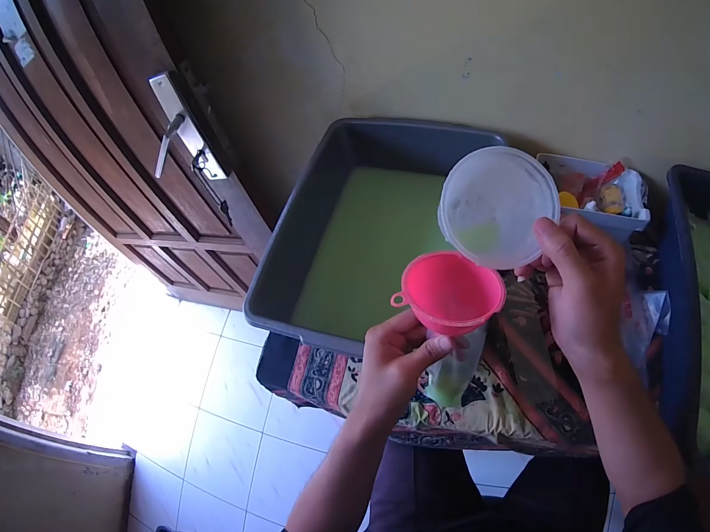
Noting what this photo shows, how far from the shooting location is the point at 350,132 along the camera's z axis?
60.3cm

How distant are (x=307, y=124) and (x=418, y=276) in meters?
0.48

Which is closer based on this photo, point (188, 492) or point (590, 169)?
point (590, 169)

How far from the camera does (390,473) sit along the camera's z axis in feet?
1.77

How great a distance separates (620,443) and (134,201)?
106.7 centimetres

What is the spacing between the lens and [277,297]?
1.689 feet

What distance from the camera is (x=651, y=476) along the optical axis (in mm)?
221

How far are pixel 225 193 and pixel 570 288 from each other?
0.65 meters

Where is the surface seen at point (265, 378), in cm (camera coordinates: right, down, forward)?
(-14.7, 17.3, 55.0)

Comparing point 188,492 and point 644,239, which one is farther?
point 188,492

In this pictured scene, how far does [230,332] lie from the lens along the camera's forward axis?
54.19 inches

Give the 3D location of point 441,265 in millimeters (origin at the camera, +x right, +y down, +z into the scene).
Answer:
(72, 0, 300)

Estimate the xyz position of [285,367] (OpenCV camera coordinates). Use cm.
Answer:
(-11.0, 15.4, 54.3)

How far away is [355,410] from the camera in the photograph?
32.7 centimetres

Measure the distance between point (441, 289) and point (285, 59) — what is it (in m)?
0.48

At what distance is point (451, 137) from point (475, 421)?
430 mm

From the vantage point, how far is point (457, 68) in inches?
18.37

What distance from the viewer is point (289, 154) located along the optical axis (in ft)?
2.39

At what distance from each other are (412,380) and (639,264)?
478mm

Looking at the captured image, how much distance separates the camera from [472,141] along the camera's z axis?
53.5cm
